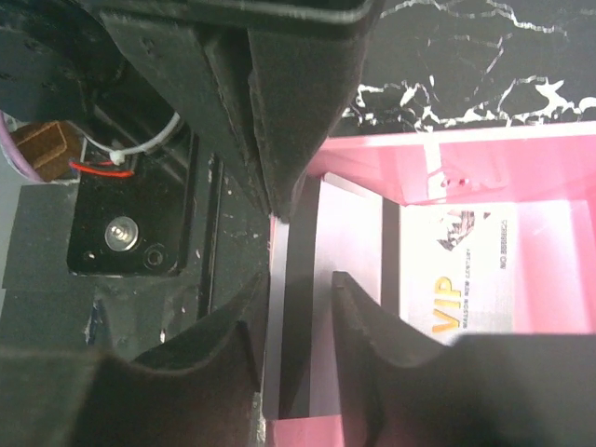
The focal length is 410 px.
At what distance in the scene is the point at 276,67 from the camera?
7.9cm

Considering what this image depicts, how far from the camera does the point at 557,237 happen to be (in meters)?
0.191

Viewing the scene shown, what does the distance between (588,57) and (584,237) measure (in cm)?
10.6

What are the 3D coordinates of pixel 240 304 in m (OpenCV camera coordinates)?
(-0.015, 0.022, 0.108)

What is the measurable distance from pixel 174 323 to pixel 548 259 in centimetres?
19.5

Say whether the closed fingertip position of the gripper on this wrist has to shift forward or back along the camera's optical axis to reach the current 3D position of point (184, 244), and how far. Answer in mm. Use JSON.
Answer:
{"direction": "forward", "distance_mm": 81}

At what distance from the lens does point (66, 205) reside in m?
0.247

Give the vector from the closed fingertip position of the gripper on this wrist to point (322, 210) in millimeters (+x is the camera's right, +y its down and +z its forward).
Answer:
(15, -24, 6)

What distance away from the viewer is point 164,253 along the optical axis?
0.743 ft

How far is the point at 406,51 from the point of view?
0.779 ft

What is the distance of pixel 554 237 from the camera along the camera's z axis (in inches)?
7.52

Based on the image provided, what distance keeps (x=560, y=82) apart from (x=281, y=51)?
20.9cm

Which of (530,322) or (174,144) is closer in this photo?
(530,322)

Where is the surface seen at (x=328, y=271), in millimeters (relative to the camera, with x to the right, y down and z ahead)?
(12, 18, 154)

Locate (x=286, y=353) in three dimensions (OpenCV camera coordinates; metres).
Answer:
(-0.004, 0.044, 0.136)

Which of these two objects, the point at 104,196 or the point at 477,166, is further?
the point at 104,196

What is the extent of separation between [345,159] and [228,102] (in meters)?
0.067

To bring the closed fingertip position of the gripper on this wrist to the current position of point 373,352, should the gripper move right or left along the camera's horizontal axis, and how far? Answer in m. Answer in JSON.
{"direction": "right", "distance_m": 0.019}

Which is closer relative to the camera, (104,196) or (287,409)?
(287,409)

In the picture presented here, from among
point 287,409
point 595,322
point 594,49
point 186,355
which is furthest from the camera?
point 594,49

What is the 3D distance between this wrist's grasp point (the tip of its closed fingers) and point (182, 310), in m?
0.100

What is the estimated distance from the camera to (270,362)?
0.432 feet

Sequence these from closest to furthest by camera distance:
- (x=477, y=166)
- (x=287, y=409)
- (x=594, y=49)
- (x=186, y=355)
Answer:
(x=186, y=355), (x=287, y=409), (x=477, y=166), (x=594, y=49)

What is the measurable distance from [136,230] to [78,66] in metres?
0.107

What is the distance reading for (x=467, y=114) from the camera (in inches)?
8.73

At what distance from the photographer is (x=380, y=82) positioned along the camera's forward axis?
23.5 cm

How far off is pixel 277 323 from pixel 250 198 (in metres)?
0.043
